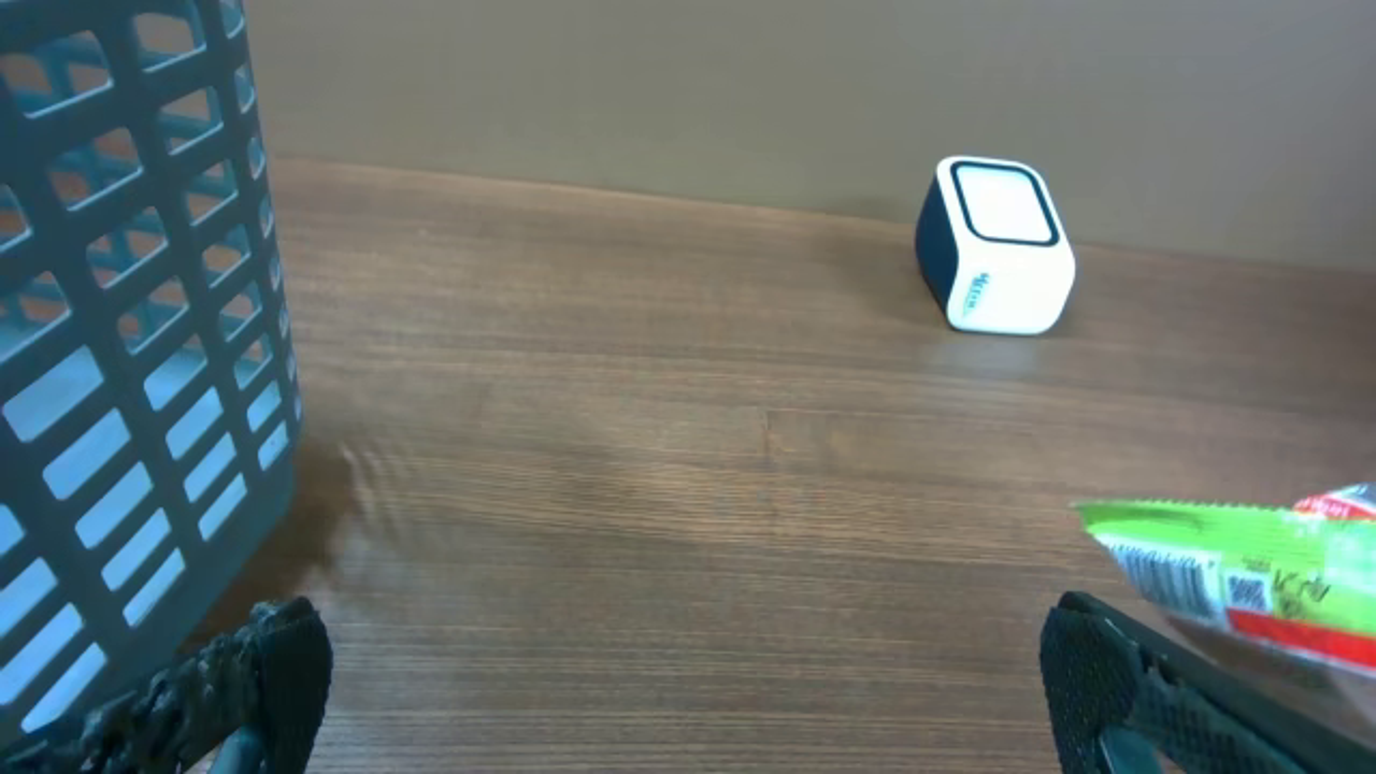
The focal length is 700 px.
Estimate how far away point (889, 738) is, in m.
0.275
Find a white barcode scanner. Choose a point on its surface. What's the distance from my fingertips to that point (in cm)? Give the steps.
Where the fingertips would meet: at (683, 636), depth: about 9.5 cm
White barcode scanner: at (996, 259), depth: about 48.0 cm
Forward = object depth - fingertip depth = 48.0 - 9.5 = 38.5 cm
Right of the fingertips: about 21.2 cm
Down from the fingertips: about -12.3 cm
Distance = sqrt(forward^2 + right^2 + down^2) = sqrt(38.5^2 + 21.2^2 + (-12.3)^2) = 45.6 cm
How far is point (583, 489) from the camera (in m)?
0.354
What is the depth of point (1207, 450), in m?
0.439
